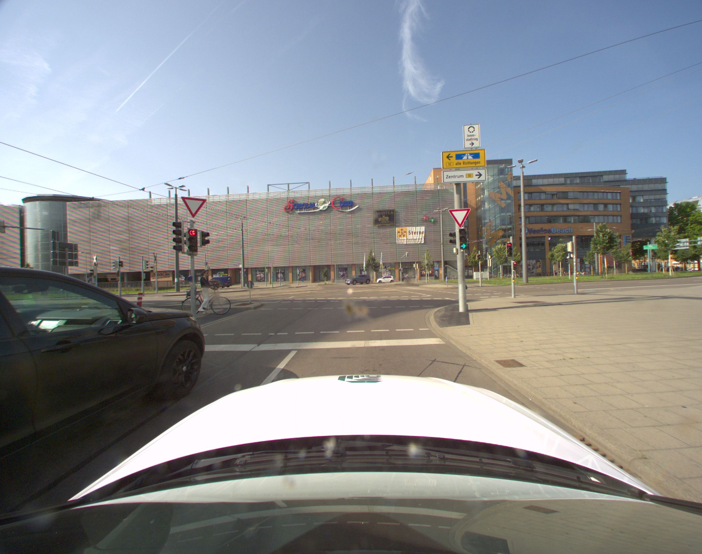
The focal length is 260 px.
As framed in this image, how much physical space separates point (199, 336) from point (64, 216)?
102m

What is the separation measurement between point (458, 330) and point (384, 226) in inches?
2337

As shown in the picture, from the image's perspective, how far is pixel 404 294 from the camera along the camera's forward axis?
18892mm

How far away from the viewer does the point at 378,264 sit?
6530 centimetres

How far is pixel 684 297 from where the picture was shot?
10.6 metres

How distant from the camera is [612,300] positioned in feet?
35.0

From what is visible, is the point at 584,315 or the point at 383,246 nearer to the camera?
the point at 584,315

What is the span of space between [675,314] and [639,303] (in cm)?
292

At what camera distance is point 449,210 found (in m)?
10.2

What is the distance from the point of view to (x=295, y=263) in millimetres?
65996

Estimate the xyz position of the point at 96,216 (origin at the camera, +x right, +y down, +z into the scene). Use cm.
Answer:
(-6971, -1558, 7068)

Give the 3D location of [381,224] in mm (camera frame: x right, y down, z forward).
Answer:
(6191, -12290, 64633)

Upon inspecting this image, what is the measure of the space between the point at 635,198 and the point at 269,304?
110 m

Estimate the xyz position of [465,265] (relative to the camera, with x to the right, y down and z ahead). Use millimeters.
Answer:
(28706, -2525, 68653)

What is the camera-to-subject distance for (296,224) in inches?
2596

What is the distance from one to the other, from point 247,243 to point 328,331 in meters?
66.0

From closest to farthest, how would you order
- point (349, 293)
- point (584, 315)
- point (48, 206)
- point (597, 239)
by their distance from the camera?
point (584, 315) → point (349, 293) → point (597, 239) → point (48, 206)

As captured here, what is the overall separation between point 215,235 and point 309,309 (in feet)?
216

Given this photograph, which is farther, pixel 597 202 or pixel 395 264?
pixel 597 202

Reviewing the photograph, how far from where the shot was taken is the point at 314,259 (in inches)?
2582

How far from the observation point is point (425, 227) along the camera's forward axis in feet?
210

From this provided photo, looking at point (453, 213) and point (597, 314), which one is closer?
point (597, 314)

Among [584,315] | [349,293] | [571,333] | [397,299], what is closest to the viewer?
[571,333]
